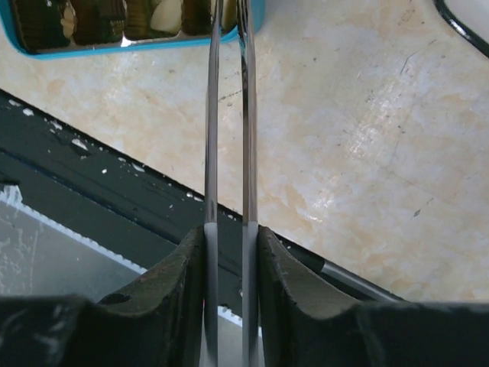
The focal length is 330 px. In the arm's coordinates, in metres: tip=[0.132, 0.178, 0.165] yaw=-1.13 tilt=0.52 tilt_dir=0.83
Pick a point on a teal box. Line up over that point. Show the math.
Teal box: at (148, 43)
Spot straight below the gripper: (275, 143)
Gap right in the image ≈ -0.086 m
Gap up in the image ≈ 0.079 m
Image right, in the arm's axes = (cos(yaw), sin(yaw)) = (cos(-1.13), sin(-1.13)) = (0.427, -0.904)
Image up, in the arm's axes = (-sin(yaw), cos(yaw)) = (0.904, 0.427)
Move = gap right × image right + gap up × image up = -0.086 × (0.427, -0.904) + 0.079 × (0.904, 0.427) = (0.035, 0.111) m
Target = tip + move = (0.132, 0.178) + (0.035, 0.111) = (0.167, 0.289) m
Distance to move = √(0.035² + 0.111²) = 0.116 m
Lined up before moving (within 0.02 m)? 0.116 ≥ 0.02, so no
